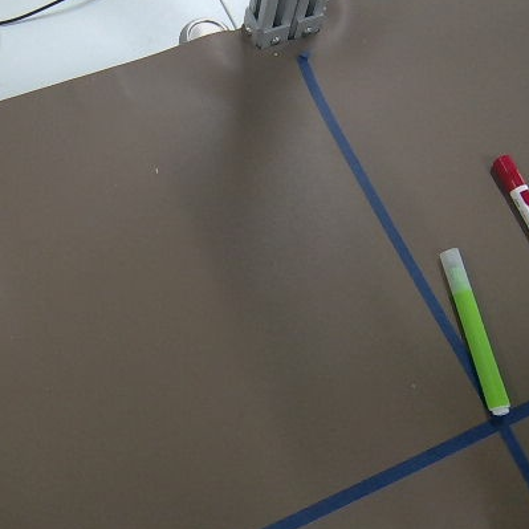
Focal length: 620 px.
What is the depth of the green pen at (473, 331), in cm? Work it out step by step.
True size ≈ 13.3 cm
Endpoints: (446, 250), (501, 413)
Size in pixels = √((501 − 446)² + (413 − 250)²) = 172 px
Depth = focal length × true size / size in pixels = 620 × 13.3 / 172 = 47.9 cm
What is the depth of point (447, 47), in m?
0.58
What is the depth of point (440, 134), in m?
0.55
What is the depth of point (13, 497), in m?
0.42
